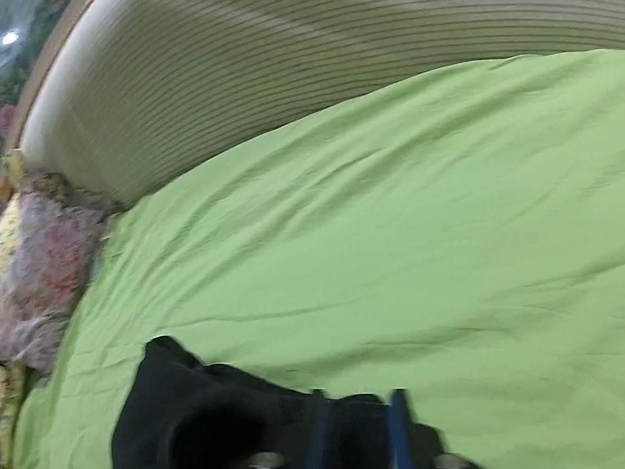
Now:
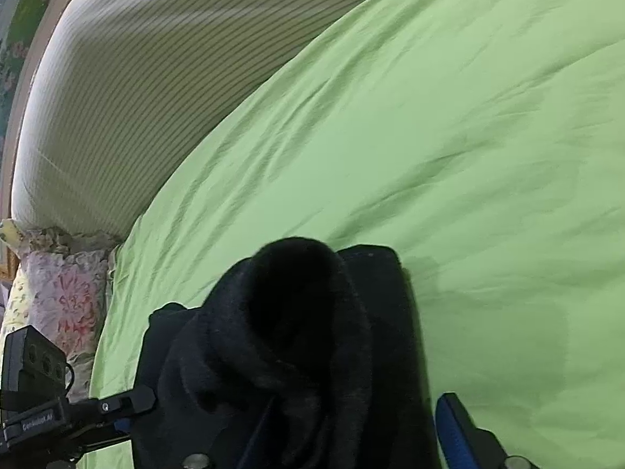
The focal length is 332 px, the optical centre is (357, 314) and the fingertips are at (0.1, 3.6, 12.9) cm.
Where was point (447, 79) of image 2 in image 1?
[498, 224]
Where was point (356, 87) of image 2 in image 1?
[403, 175]
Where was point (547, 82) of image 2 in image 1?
[587, 282]
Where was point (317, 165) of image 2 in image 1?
[342, 253]
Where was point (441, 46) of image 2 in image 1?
[504, 172]
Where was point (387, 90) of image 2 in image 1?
[436, 202]
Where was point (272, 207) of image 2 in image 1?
[284, 271]
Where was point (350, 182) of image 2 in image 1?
[372, 297]
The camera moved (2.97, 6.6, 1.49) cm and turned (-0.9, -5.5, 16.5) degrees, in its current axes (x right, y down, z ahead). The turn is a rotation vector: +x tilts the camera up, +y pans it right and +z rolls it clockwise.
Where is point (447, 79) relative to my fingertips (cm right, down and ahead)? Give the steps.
In image 1: (498, 224)
Lens distortion: too large to triangulate
Depth ~ 17.5 cm
Right of the camera ~ 6.1 cm
Down from the camera ~ -15.8 cm
From the fingertips = (right, down, depth) - fingertips = (6.1, -15.8, 17.5) - (0.1, 3.6, 12.9) = (6.0, -19.4, 4.6) cm
If I closed now, would that point be between the fingertips? no
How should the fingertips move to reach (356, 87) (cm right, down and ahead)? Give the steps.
In image 1: (403, 175)
Lens distortion: too large to triangulate
Depth ~ 23.5 cm
Right of the camera ~ -0.1 cm
Down from the camera ~ -19.4 cm
From the fingertips = (right, down, depth) - fingertips = (-0.1, -19.4, 23.5) - (0.1, 3.6, 12.9) = (-0.2, -23.0, 10.6) cm
If I closed now, would that point be between the fingertips? no
